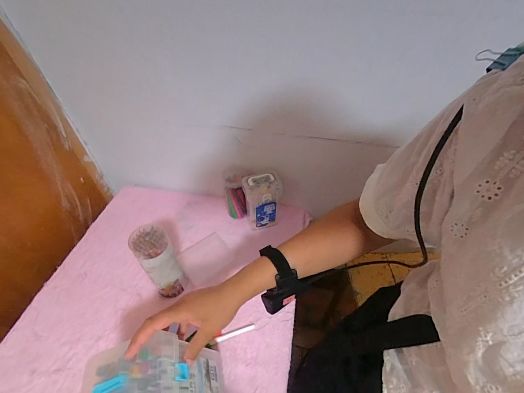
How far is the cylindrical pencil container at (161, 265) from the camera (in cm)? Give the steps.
Endpoints: (139, 227), (181, 293)
True span ≈ 16.0 cm
Span in pixels = √((181 - 139)² + (293 - 227)²) = 78 px
Focal length ≈ 260 px
Distance = focal length × true span / span in pixels = 260 × 16.0 / 78 = 53.3 cm
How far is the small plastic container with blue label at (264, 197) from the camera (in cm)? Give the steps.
Endpoints: (262, 173), (261, 228)
True span ≈ 14.1 cm
Span in pixels = √((262 - 261)² + (228 - 173)²) = 55 px
Distance = focal length × true span / span in pixels = 260 × 14.1 / 55 = 66.7 cm
